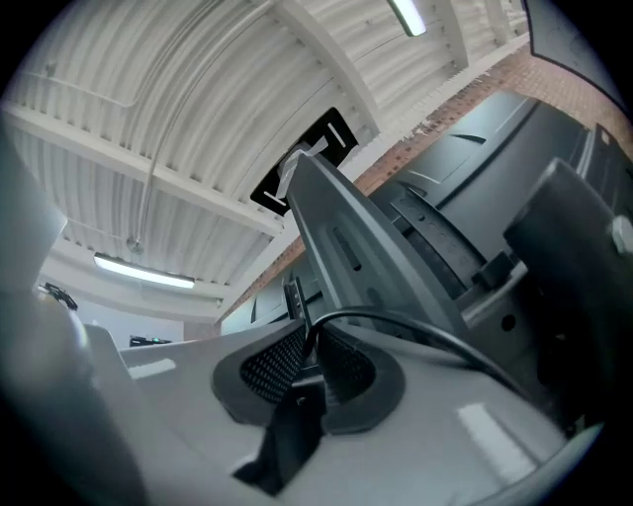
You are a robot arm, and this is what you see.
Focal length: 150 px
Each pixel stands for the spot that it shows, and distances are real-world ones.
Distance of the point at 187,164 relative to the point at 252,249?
The distance of the point at 252,249 from the point at 187,164 is about 3.9 ft.
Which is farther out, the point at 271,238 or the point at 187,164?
For the point at 271,238 versus the point at 187,164, the deeper object is the point at 271,238.
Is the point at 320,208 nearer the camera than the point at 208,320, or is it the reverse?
Comparing how far the point at 320,208 and the point at 208,320 are from the camera, the nearer is the point at 320,208.
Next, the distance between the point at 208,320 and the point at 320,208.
From the point at 208,320 to the point at 320,208 it is 9.7 ft.
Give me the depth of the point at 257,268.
The point at 257,268 lies at roughly 5.6 ft from the camera.
